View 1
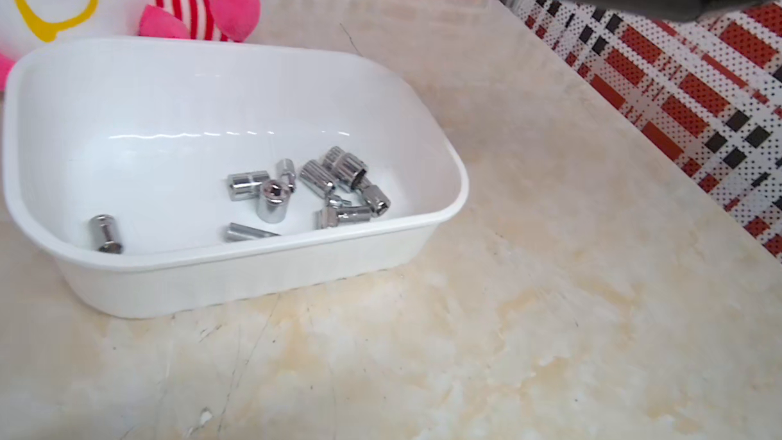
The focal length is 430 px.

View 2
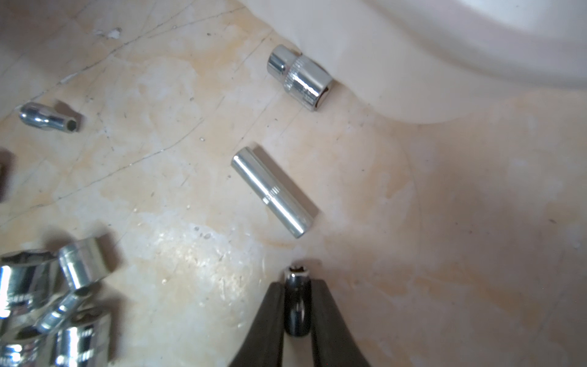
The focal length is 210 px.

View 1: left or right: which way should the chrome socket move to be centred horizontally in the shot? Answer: Right
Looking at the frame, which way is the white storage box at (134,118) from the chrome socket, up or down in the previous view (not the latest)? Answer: Up
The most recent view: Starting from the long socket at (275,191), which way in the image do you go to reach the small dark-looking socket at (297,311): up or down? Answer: Down
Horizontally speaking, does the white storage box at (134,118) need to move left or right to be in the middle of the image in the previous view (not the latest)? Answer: Right
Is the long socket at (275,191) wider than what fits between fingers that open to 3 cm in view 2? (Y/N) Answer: N
